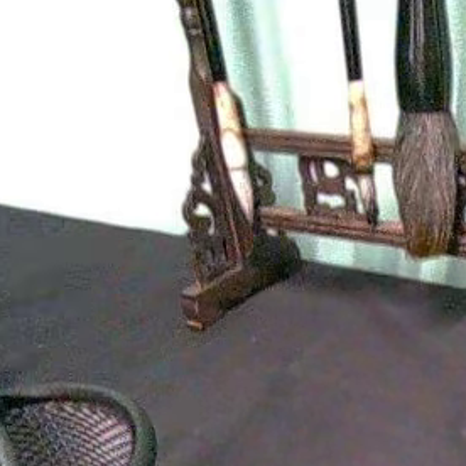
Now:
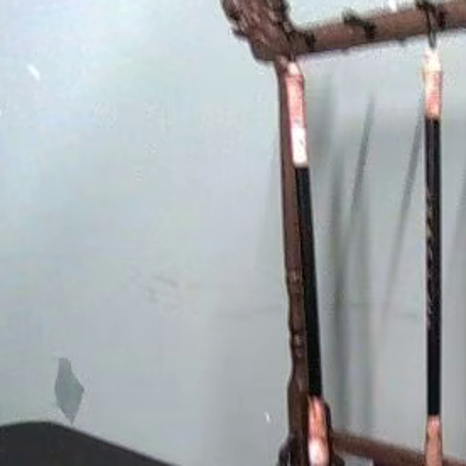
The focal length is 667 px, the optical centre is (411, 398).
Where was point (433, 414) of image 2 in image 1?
[354, 78]
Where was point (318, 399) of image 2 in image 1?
[224, 85]
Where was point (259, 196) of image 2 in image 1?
out of view
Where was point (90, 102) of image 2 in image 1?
out of view
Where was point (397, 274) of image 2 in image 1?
out of view
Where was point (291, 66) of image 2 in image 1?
out of view
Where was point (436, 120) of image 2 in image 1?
out of view
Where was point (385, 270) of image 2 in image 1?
out of view
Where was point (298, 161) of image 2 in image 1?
out of view
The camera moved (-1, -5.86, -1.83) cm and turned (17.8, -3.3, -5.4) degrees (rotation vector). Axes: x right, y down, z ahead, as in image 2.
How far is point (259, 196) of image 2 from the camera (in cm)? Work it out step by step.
Match in image 1: out of view, so can't triangulate
Depth ~ 50.0 cm
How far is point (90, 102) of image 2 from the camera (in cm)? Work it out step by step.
Match in image 1: out of view, so can't triangulate
Depth ~ 59.6 cm
